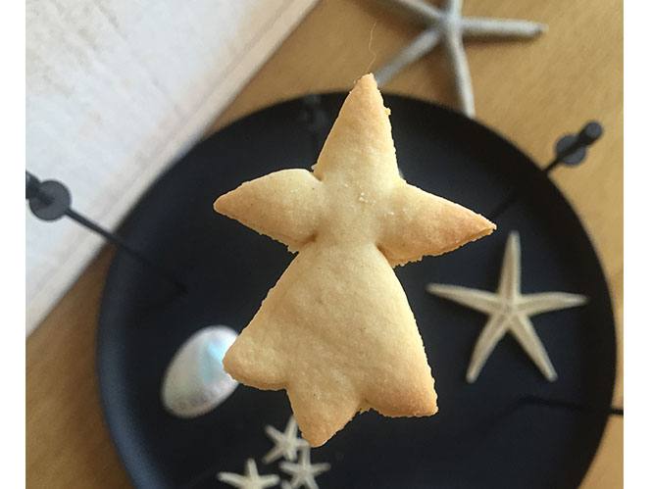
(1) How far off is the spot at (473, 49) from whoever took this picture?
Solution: 36.9 cm.
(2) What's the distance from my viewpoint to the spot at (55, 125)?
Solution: 30.5 cm.
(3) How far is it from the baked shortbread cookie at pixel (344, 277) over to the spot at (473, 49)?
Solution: 17.5 cm.
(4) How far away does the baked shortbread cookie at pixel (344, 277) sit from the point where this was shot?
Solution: 21.9 cm.
